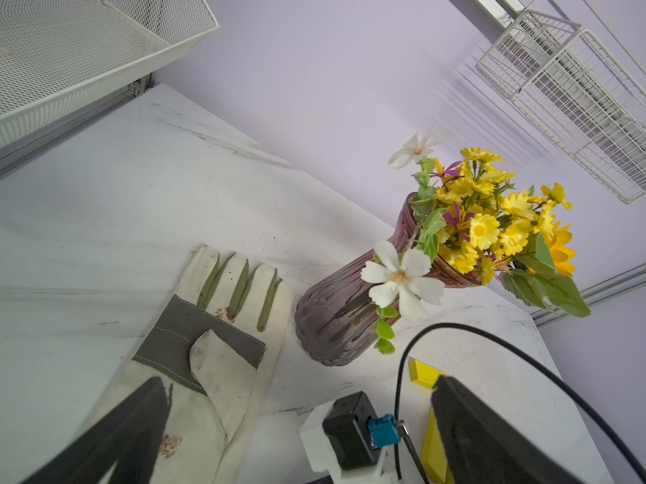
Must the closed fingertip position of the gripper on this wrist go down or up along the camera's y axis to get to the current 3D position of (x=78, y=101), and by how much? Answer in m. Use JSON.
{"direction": "up", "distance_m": 0.140}

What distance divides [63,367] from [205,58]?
496mm

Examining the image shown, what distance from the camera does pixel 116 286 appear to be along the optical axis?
10.78 inches

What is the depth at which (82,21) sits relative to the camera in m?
0.275

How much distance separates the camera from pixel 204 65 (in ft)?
1.612

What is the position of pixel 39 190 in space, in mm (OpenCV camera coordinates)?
(-316, -53, 282)

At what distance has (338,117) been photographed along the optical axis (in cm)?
53.9

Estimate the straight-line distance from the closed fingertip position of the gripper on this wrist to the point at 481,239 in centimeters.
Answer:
15.1

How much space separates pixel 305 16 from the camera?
0.444 m

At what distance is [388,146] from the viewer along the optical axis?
22.45 inches

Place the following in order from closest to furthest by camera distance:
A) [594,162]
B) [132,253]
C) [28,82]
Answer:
1. [28,82]
2. [132,253]
3. [594,162]

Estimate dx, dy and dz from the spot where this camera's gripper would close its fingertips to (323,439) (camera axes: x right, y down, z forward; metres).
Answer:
(0.006, 0.072, 0.086)

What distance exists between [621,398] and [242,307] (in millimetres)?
900

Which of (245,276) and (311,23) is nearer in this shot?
(245,276)

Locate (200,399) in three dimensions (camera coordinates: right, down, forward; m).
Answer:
(-0.121, 0.143, 0.260)

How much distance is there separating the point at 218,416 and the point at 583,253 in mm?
887

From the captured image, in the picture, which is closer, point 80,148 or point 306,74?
point 80,148

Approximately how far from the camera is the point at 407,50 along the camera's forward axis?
1.533 ft

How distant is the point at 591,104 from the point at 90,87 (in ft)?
2.194

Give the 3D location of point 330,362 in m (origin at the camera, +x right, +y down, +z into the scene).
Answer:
(0.008, 0.145, 0.354)

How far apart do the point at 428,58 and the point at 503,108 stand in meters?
0.170

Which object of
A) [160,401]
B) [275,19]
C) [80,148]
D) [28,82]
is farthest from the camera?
[275,19]

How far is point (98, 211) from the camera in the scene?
30.5cm

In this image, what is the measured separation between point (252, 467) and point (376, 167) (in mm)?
523

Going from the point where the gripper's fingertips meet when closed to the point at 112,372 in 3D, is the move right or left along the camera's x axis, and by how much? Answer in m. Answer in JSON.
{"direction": "left", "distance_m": 0.184}

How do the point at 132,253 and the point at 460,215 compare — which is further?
the point at 132,253

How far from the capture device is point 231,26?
0.455 meters
